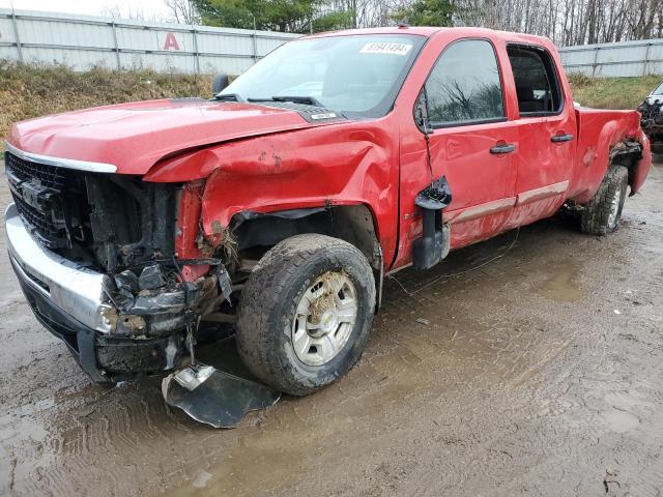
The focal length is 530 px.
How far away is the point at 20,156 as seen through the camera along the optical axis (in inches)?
107

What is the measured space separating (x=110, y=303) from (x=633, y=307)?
377 cm

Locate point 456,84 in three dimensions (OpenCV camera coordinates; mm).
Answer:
(848, -1116, 3617)

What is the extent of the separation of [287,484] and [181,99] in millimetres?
2669

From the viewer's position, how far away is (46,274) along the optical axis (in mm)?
2420

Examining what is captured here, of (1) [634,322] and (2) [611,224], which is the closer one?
(1) [634,322]

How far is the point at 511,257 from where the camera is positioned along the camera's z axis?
5.25m

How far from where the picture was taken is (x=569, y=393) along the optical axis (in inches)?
115

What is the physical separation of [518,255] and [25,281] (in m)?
4.30

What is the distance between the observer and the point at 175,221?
2.29 metres

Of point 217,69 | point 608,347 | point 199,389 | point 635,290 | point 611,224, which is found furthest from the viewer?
point 217,69

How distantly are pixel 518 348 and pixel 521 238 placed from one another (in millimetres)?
2686

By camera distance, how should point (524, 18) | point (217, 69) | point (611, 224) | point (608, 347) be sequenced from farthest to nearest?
point (524, 18), point (217, 69), point (611, 224), point (608, 347)

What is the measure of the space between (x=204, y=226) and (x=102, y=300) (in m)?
0.51

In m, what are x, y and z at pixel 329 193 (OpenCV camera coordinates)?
(-0.01, -0.29, 2.79)

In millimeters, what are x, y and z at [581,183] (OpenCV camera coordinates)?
(2359, -611, 5020)

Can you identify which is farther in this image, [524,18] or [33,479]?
[524,18]

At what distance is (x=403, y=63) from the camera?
3.33 m

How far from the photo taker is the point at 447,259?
515 cm

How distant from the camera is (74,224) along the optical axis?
246cm

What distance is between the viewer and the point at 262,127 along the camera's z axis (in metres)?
2.56

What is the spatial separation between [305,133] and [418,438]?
159 cm

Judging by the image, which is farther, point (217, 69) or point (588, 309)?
point (217, 69)
